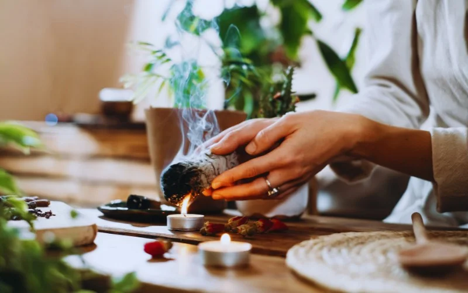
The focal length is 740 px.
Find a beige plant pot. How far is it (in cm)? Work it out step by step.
Position in the image: (173, 143)
Edge pixels: (165, 108), (205, 212)
Size in the image = √((205 - 165)² + (212 - 108)²) = 111 px
Actual size ≈ 13.7 cm
Depth = focal length × actual size / size in the image = 740 × 13.7 / 111 = 91.3 cm
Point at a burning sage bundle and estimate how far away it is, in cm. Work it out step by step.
Position in the image: (193, 174)
Edge pixels: (162, 190), (236, 153)
Size in the image = √((236 - 162)² + (190 - 153)²) = 83 px
Actual size ≈ 8.3 cm
Depth = focal length × actual size / size in the image = 740 × 8.3 / 83 = 74.0 cm
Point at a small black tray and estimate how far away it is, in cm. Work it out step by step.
Position in the image: (136, 214)
Edge pixels: (97, 209), (179, 213)
Size in the image = √((179 - 97)² + (213 - 209)²) = 82 px
Actual size ≈ 9.3 cm
Depth = focal length × actual size / size in the image = 740 × 9.3 / 82 = 83.9 cm
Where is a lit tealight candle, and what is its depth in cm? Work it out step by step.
Position in the image: (224, 252)
Edge pixels: (199, 252), (250, 253)
Size in the image = √((250 - 199)² + (253 - 252)²) = 51 px
Actual size ≈ 4.2 cm
Depth = focal length × actual size / size in the image = 740 × 4.2 / 51 = 60.9 cm
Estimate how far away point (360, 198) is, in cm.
112.7
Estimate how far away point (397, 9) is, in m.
1.010
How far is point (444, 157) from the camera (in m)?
0.815
